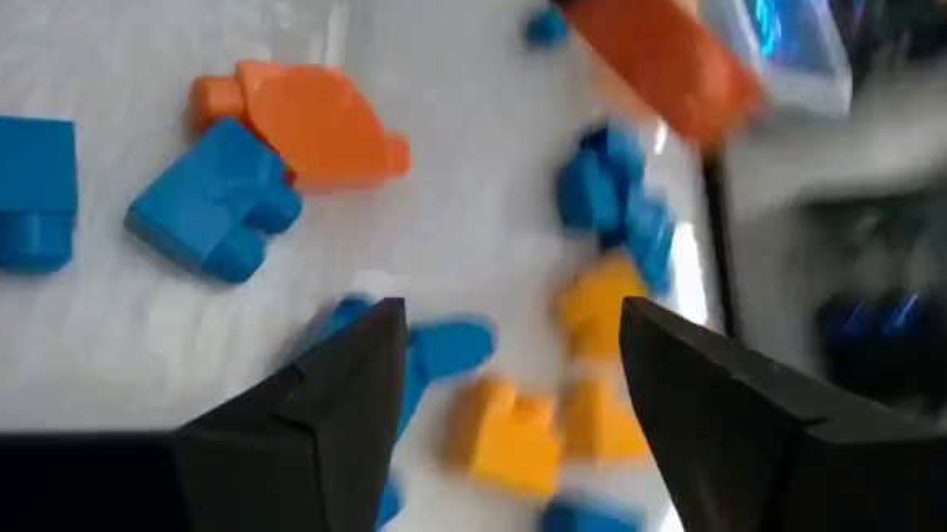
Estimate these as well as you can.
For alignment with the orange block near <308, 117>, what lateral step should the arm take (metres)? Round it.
left: 0.09 metres
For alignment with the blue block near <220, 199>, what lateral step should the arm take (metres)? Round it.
left: 0.12 metres
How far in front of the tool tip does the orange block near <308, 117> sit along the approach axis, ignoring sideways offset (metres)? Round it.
0.19 metres
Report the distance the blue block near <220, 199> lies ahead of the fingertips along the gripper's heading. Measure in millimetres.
136 millimetres
